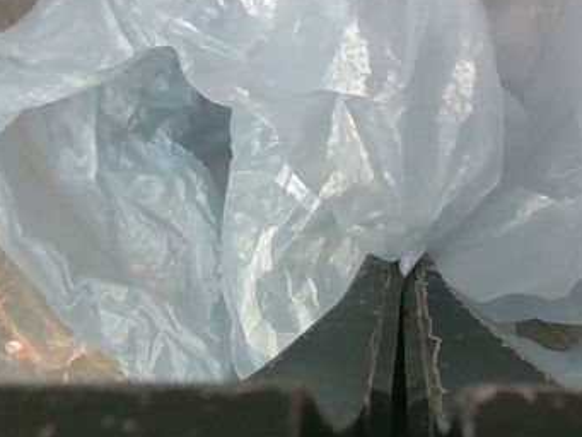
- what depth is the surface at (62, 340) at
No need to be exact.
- About 30 centimetres.
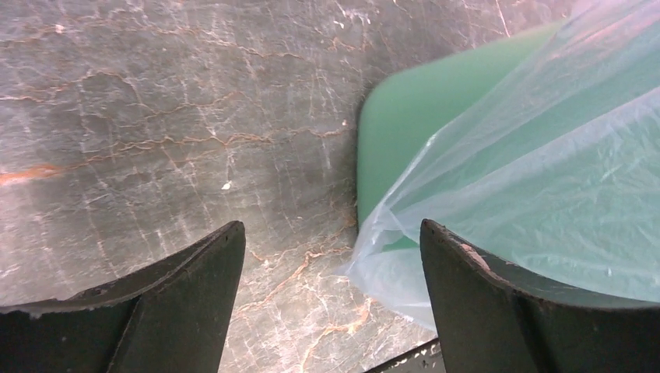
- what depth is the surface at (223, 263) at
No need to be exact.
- About 12 centimetres.
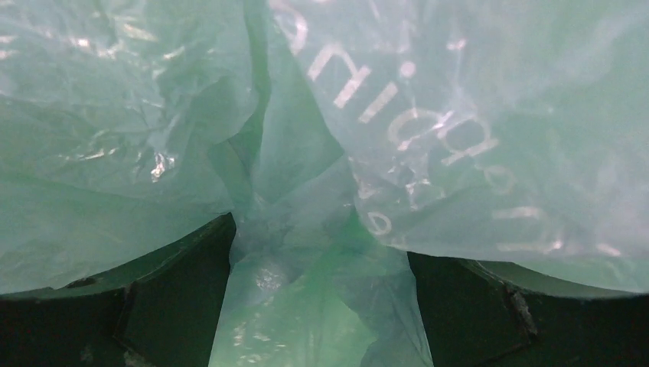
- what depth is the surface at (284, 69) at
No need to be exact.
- About 13 centimetres.
